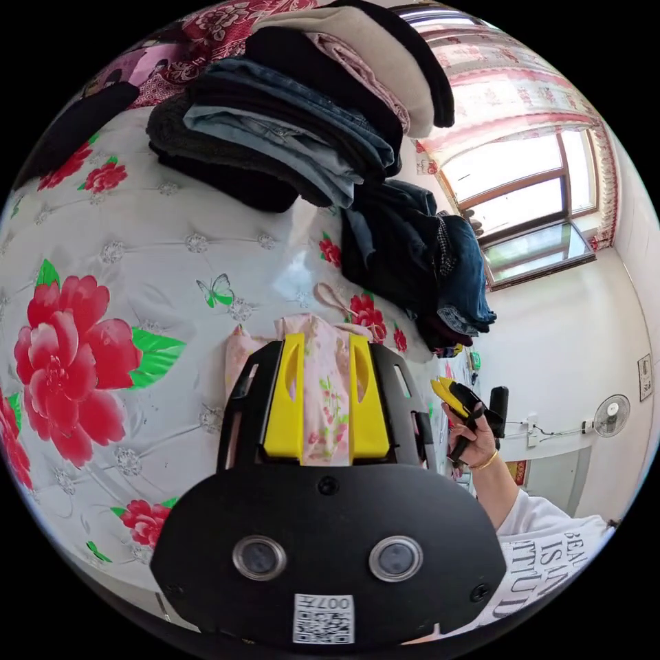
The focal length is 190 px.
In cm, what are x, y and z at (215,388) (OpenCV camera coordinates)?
(-14.5, 6.5, 21.0)

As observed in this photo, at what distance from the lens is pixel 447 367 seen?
3.292 feet

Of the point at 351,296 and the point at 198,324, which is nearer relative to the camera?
the point at 198,324

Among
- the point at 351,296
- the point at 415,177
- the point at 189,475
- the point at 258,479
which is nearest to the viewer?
the point at 258,479

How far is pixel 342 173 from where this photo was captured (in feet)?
0.870

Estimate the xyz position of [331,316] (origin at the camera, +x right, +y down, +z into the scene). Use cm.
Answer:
(-0.2, -4.0, 39.5)

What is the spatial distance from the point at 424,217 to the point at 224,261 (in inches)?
17.70

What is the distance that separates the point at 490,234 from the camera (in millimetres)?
1712

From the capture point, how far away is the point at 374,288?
19.74 inches

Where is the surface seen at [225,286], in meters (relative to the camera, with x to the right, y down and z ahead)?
(-0.153, -0.071, 0.248)

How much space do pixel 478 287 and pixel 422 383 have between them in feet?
1.303

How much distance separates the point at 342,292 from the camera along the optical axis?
1.447ft

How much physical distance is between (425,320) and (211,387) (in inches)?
28.00

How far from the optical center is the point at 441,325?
671mm

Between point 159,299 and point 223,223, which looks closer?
point 159,299

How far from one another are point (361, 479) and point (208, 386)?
22.5 centimetres

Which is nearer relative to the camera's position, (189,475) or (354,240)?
(189,475)

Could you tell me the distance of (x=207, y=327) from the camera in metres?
0.218

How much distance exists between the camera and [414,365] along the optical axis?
2.111 ft

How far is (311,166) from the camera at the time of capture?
237 millimetres

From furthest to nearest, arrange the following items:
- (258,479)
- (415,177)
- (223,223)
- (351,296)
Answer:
(415,177), (351,296), (223,223), (258,479)

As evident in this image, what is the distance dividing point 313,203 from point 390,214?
0.710 feet

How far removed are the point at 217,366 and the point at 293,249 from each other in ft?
0.865
